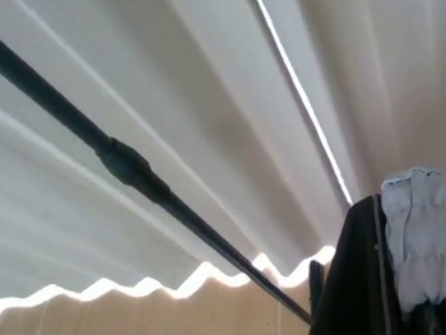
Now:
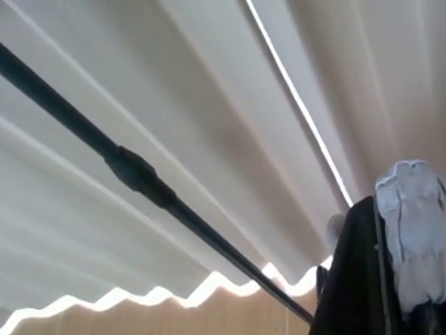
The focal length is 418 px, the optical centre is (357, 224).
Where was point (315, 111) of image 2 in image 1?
[317, 104]
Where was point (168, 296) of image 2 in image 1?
[158, 287]
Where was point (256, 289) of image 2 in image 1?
[247, 281]
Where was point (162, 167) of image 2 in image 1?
[156, 158]
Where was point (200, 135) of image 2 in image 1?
[196, 125]
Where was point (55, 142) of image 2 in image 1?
[42, 129]
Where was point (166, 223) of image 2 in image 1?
[157, 214]
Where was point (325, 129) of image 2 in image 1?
[326, 122]
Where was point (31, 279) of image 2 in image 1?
[14, 269]
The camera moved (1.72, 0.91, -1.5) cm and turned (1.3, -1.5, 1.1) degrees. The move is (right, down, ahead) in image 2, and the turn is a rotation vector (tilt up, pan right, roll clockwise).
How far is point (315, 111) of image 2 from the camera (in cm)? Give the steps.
Same point in image 1: (317, 104)
Lens distortion: small
Corrected for the turn = (317, 104) rotated by (-1.3, 1.5, -1.1) degrees = (326, 115)
Parallax in x = 326 - 315 = 11 px
Pixels from centre = 326 - 357 = -31 px
Depth = (focal length × move right - pixels from centre × move ahead) / parallax = (418 × 1.72 - (-31) × (-1.5)) / 11 = (718.96 - 46.5) / 11 = 672.46 / 11 = 61.1 cm
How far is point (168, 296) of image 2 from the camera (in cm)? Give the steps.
Same point in image 1: (158, 287)
Lens distortion: small
Corrected for the turn = (158, 287) rotated by (-1.3, 1.5, -1.1) degrees = (172, 300)
Parallax in x = 172 - 168 = 4 px, too small to triangulate
Depth ≈ 133.9 cm
